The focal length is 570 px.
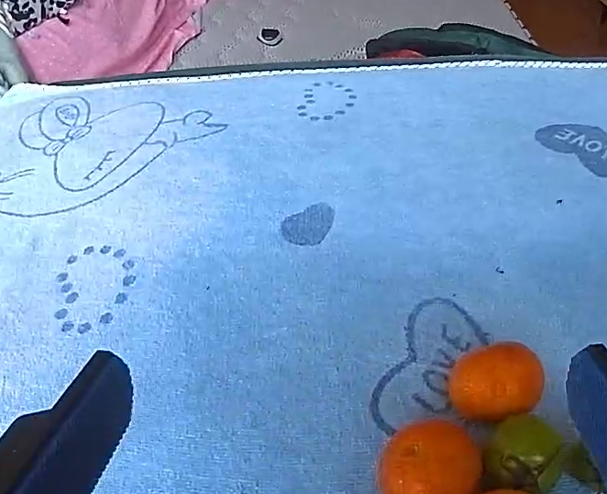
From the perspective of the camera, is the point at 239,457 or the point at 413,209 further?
the point at 413,209

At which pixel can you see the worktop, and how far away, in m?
(218, 286), 0.303 m

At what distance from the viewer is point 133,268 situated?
0.31 m

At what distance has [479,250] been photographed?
310 millimetres

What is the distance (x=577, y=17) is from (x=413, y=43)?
242.2 cm

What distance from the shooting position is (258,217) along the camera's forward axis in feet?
1.13

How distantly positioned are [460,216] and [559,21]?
2981mm

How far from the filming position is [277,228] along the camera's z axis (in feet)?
1.11

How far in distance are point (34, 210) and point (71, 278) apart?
3.13 inches

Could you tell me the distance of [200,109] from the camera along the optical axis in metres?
0.46

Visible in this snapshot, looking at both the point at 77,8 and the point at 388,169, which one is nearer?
the point at 388,169

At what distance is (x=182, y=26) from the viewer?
1.64 metres

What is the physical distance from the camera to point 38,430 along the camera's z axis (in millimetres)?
86

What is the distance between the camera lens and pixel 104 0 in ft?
4.16

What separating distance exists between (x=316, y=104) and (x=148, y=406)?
302 mm

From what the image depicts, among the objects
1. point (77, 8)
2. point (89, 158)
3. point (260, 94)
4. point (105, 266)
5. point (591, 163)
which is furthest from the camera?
point (77, 8)

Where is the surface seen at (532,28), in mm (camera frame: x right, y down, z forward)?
(1184, -1123, 2609)

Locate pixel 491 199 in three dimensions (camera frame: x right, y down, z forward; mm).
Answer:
(119, -29, 344)
